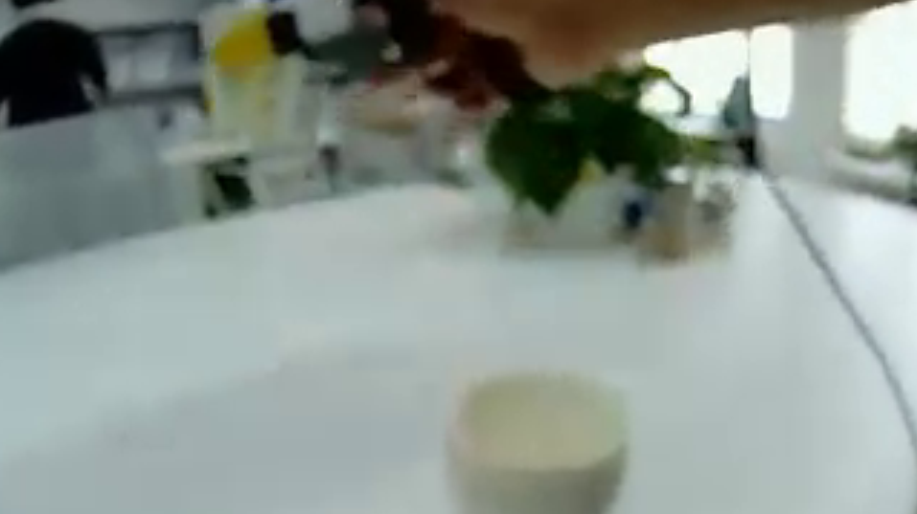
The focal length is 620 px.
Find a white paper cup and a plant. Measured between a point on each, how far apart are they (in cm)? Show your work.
White paper cup: pixel (538, 437), depth ~ 23.0 cm
Plant: pixel (590, 124), depth ~ 76.2 cm
Offset in the image plane ~ 36.6 cm
Depth offset = 76.2 - 23.0 = 53.2 cm
Total distance = sqrt(offset in the image plane**2 + depth offset**2) = sqrt(36.6**2 + 53.2**2) = 64.6 cm
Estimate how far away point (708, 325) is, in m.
0.59
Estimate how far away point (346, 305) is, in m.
0.67
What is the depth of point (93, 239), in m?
1.02
